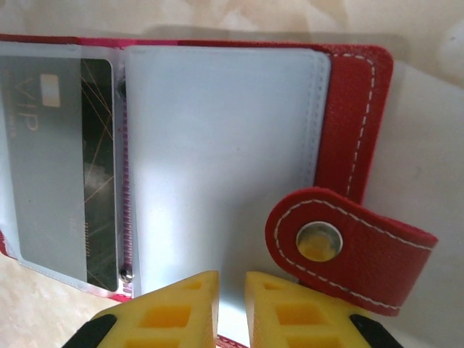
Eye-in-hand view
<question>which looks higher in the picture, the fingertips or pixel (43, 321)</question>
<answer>the fingertips</answer>
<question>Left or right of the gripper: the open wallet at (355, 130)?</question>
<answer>right</answer>
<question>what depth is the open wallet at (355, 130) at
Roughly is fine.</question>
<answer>roughly 3 inches</answer>
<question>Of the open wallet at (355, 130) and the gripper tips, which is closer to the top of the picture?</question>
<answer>the open wallet at (355, 130)</answer>
